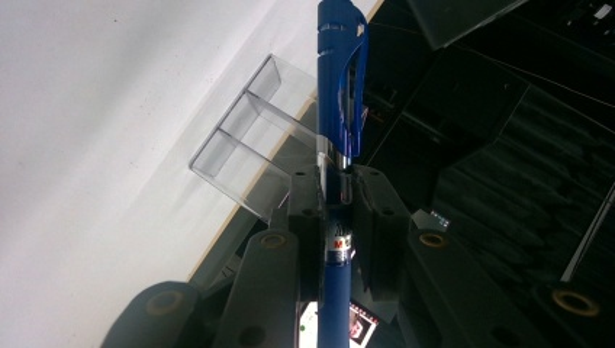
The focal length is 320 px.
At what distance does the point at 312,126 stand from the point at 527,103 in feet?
9.275

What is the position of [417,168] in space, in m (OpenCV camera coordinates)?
(0.796, -0.032, 2.278)

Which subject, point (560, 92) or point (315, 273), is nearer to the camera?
point (315, 273)

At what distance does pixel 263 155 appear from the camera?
0.261m

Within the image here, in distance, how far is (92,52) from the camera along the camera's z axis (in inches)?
5.51

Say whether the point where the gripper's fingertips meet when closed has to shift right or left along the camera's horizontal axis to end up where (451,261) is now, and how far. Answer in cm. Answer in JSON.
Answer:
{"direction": "right", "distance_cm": 1.9}

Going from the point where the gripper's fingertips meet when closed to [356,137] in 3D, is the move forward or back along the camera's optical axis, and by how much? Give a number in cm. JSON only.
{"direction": "back", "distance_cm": 2.7}

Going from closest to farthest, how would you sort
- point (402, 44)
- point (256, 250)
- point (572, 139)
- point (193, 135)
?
point (256, 250), point (193, 135), point (402, 44), point (572, 139)

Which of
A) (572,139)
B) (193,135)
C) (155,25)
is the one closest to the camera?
(155,25)

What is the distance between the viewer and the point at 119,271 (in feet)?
0.875

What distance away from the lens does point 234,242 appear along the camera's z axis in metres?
1.691

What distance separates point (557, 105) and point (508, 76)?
66.9cm

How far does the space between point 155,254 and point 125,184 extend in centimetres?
12.3

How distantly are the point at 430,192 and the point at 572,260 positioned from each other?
4.342 ft

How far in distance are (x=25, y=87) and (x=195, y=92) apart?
4.09 inches

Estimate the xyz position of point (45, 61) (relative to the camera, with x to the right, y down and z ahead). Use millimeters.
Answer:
(-105, -45, 126)

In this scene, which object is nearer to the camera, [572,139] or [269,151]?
[269,151]

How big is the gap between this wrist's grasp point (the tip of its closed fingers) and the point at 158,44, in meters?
0.131

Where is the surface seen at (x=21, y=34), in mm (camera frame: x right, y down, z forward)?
(-104, -51, 114)

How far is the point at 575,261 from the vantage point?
8.009 feet

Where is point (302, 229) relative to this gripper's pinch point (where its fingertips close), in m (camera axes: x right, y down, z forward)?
(-0.010, 0.007, -0.038)

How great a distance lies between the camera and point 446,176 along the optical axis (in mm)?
2523

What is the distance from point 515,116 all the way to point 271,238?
293.6 cm

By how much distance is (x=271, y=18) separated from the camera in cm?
25.2

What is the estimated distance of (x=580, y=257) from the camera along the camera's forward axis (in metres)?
2.433

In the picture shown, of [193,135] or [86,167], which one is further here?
[193,135]

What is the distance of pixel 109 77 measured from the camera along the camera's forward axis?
0.507 ft
